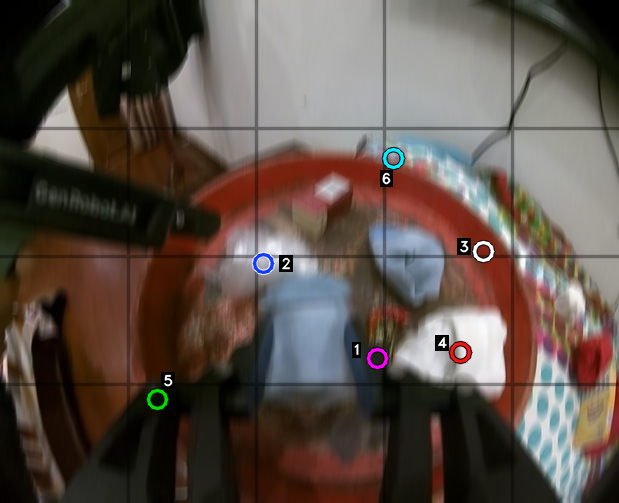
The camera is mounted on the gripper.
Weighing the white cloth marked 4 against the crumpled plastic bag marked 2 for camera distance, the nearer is the white cloth.
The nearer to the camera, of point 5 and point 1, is point 5.
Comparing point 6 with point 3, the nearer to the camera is point 3.
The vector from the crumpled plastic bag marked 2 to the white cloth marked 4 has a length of 140 millimeters.
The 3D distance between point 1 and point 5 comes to 80 millimeters.
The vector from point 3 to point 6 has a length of 174 millimeters.
